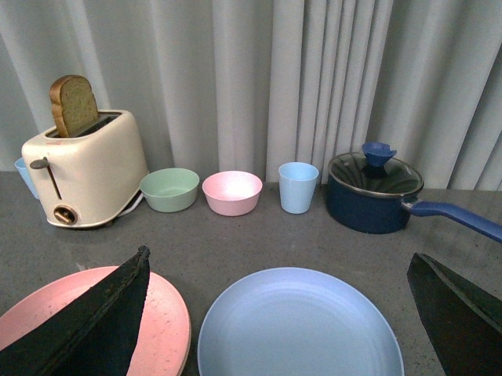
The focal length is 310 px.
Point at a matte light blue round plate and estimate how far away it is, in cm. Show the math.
Location: (290, 321)
Edge pixels: (203, 321), (386, 321)
Apparent size = 386 - 203 = 183 px
True size ≈ 21.4 cm
Depth = focal length × true size / apparent size = 310 × 21.4 / 183 = 36.3 cm
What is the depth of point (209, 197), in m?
0.568
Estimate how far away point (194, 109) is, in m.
0.632
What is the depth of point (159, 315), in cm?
38.1
